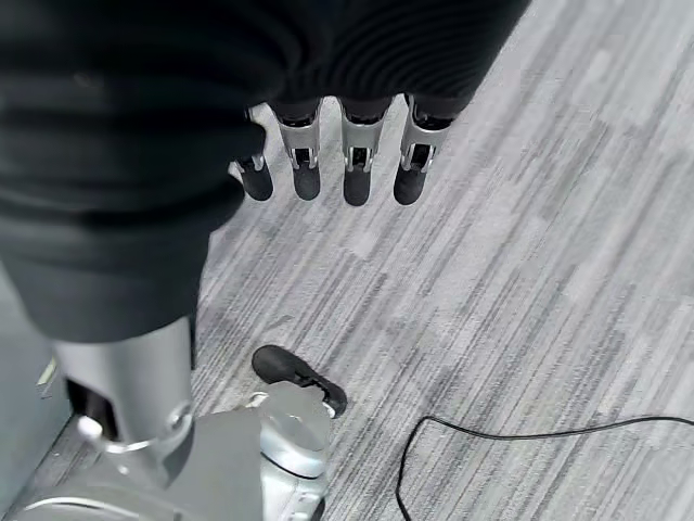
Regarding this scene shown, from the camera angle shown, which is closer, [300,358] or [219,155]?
[219,155]

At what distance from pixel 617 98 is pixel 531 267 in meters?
0.377

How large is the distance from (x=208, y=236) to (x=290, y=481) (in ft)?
1.030

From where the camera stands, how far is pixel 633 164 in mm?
637

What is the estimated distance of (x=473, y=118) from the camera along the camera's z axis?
0.645 m

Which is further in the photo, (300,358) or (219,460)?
(300,358)

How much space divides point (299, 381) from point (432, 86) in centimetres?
53.4

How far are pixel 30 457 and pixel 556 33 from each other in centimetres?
117.7

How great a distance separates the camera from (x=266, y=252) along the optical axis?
0.612 metres

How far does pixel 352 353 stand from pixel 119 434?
555mm

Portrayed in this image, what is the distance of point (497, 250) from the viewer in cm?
62.1

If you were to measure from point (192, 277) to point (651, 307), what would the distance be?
2.678 ft

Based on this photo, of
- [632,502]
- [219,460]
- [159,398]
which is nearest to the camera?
[159,398]

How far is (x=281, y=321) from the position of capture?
1.976 feet

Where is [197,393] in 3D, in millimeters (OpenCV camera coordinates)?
(-229, 200, 589)

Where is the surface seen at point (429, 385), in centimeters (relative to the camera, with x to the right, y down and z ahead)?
(17.4, 19.1, 60.0)

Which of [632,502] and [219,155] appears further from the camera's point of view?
[632,502]

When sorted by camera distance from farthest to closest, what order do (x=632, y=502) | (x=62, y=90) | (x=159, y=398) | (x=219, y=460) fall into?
(x=632, y=502) > (x=219, y=460) > (x=159, y=398) > (x=62, y=90)

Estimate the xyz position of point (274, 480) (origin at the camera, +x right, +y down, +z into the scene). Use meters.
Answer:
(-0.050, 0.180, 0.304)

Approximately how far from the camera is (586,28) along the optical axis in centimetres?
66.4

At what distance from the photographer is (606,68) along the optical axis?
65.6cm

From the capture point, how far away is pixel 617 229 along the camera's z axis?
0.625 meters

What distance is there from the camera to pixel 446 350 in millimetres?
605
